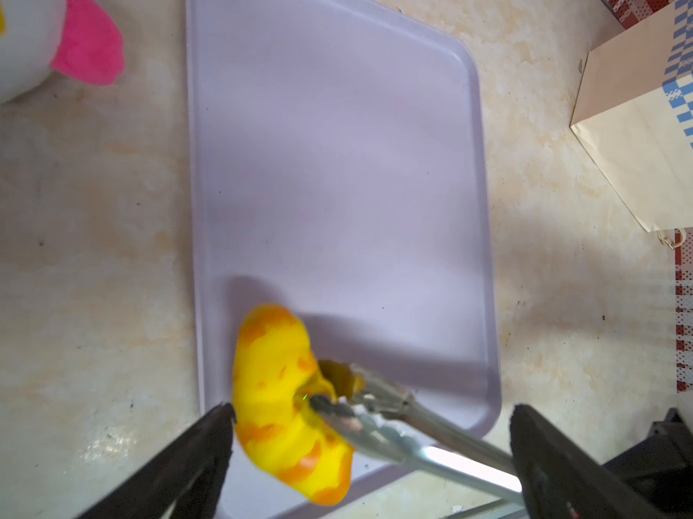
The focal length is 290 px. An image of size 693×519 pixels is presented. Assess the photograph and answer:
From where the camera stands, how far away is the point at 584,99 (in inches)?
15.34

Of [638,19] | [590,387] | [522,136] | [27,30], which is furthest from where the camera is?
[638,19]

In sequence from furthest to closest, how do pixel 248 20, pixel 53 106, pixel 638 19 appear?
pixel 638 19 → pixel 248 20 → pixel 53 106

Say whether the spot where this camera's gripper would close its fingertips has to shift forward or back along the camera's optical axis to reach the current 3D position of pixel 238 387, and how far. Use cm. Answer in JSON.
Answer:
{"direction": "forward", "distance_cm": 7.9}

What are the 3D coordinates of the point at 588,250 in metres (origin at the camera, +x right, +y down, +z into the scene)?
(0.357, -0.013, 0.400)

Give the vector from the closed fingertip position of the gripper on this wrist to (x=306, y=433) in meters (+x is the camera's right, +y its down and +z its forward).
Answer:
(-0.030, 0.045, 0.079)

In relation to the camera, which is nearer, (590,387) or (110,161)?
(110,161)

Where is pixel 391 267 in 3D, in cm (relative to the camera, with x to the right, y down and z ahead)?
(4.1, 0.6, 25.5)

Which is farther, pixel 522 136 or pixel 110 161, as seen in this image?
pixel 522 136

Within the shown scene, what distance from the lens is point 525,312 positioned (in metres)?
0.334

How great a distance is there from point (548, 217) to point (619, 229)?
19.9 centimetres

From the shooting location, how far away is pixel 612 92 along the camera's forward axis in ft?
1.166

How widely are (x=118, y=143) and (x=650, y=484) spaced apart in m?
0.385

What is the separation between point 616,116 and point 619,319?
288 mm

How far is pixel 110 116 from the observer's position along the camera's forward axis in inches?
7.23

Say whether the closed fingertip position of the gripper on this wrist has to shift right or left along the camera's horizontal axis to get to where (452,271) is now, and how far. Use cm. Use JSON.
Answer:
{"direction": "right", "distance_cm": 10.0}

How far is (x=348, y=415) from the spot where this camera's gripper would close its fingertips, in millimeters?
83

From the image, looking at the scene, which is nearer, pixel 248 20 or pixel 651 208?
pixel 248 20

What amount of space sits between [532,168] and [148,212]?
403mm

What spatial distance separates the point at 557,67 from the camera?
1.270 feet

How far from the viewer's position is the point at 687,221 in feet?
1.401

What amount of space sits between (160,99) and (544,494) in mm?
259

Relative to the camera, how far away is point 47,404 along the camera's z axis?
16.9 cm

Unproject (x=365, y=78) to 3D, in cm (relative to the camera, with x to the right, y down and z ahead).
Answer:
(1.8, -14.9, 25.4)

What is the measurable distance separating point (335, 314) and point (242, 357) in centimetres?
7.8

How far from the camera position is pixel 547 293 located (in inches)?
13.94

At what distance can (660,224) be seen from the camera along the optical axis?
17.98 inches
